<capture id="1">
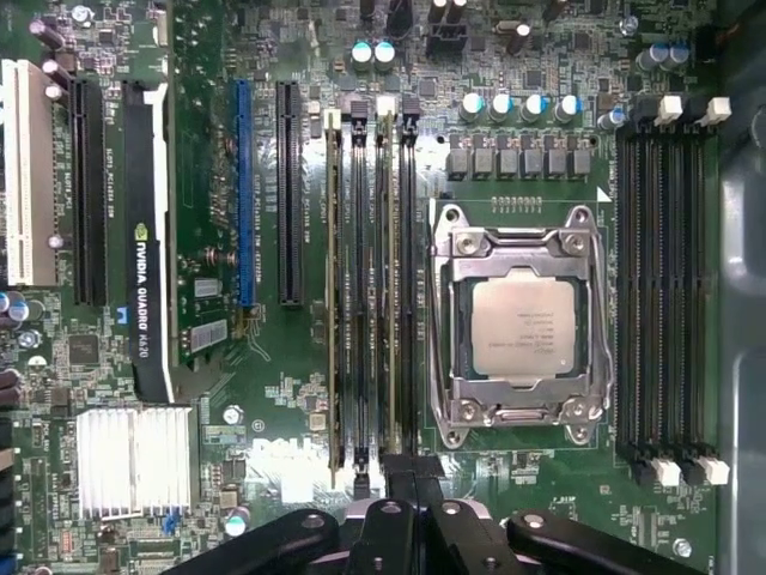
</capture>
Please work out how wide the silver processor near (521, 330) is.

About 44 mm.

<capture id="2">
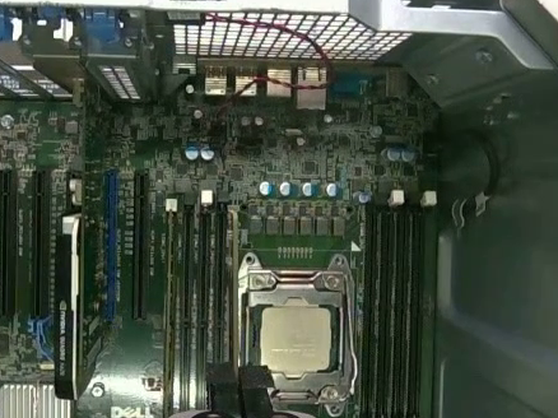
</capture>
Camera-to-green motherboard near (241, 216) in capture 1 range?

That's 188 mm.

